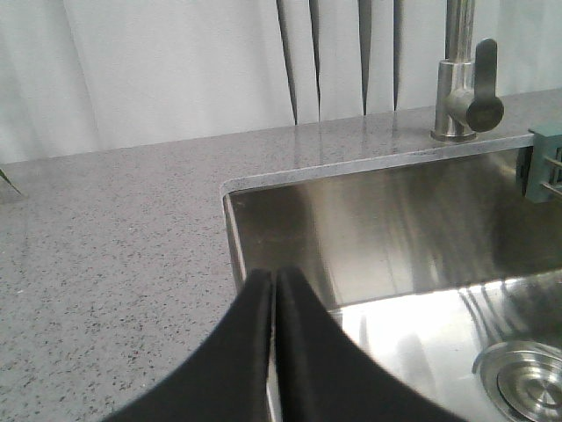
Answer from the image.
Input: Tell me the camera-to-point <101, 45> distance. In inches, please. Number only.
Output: 21.5
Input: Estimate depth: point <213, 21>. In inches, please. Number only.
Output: 22.3
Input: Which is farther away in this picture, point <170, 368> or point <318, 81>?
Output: point <318, 81>
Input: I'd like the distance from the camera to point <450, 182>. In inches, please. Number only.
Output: 20.2
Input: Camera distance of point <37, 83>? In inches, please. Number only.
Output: 21.9
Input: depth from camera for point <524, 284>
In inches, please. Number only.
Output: 22.5
